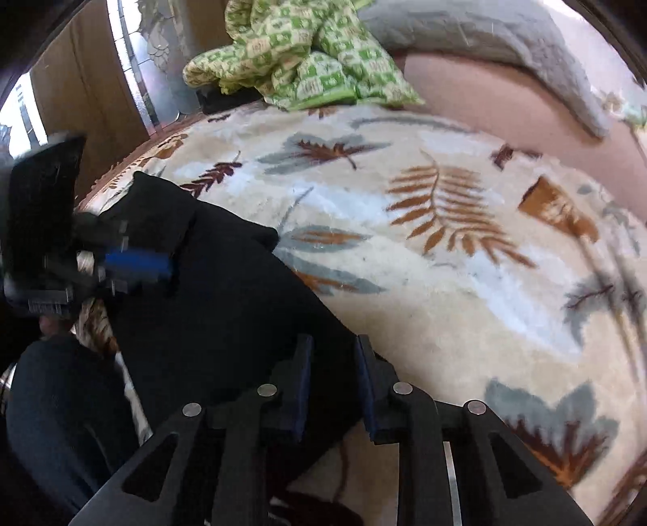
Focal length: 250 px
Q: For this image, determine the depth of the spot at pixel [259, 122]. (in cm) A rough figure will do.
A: That's 35 cm.
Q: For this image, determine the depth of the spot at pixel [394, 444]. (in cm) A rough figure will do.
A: That's 11 cm.
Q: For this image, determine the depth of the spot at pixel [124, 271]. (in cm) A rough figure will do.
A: That's 12 cm.
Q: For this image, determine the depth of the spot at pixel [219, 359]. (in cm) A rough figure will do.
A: That's 14 cm.
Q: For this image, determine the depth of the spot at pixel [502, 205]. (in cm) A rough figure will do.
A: That's 21 cm.
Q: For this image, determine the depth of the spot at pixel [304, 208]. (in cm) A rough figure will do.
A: That's 21 cm.
